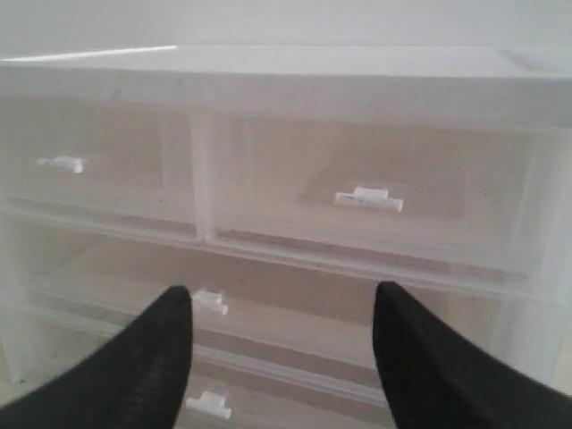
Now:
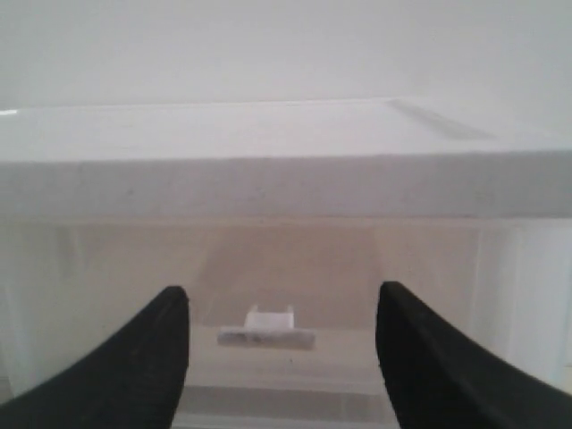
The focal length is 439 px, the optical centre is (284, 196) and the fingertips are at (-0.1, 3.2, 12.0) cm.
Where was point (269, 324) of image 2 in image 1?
[370, 194]
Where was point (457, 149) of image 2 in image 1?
[523, 75]
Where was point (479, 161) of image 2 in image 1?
[539, 84]
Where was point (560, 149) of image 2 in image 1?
out of view
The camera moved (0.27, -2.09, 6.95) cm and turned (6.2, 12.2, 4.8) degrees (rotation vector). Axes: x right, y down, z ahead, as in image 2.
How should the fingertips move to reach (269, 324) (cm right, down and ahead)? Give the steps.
In image 1: (370, 194)
Lens distortion: small
Corrected for the turn = (370, 194) rotated by (-6.2, -12.2, -4.8) degrees = (277, 238)
Shift in y = 238 − 324 = -86 px
Pixels from centre = 238 − 196 = 42 px
Depth = (focal length × move down − pixels from centre × move ahead) ÷ shift = (439 × (-2.09) − 42 × 6.95) ÷ (-86) = (-917.51 − 291.9) ÷ (-86) = -1209.41 ÷ (-86) = 14.1 cm
Right of the camera = (x − centre x) × depth ÷ focal length = (269 − 284) × 14.1 ÷ 439 = -0.5 cm
Down from the camera = (y − centre y) × depth ÷ focal length = (324 − 196) × 14.1 ÷ 439 = 4.1 cm
From the fingertips = (right, down, depth) − fingertips = (-0.5, 4.1, 14.1) − (-0.1, 3.2, 12.0) = (-0.4, 0.9, 2.1) cm
Between the fingers? no
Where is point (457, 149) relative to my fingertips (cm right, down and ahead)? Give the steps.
In image 1: (523, 75)
Lens distortion: small
Corrected for the turn = (523, 75) rotated by (-6.2, -12.2, -4.8) degrees = (401, 119)
Shift in x = 401 − 457 = -56 px
Pixels from centre = 401 − 284 = 117 px
Depth = (focal length × move right − pixels from centre × move ahead) ÷ shift = (439 × 0.27 − 117 × 6.95) ÷ (-56) = (118.53 − 813.15) ÷ (-56) = -694.62 ÷ (-56) = 12.4 cm
Right of the camera = (x − centre x) × depth ÷ focal length = (457 − 284) × 12.4 ÷ 439 = 4.9 cm
Down from the camera = (y − centre y) × depth ÷ focal length = (149 − 196) × 12.4 ÷ 439 = -1.3 cm
From the fingertips = (right, down, depth) − fingertips = (4.9, -1.3, 12.4) − (-0.1, 3.2, 12.0) = (5.0, -4.5, 0.4) cm
Between the fingers? no
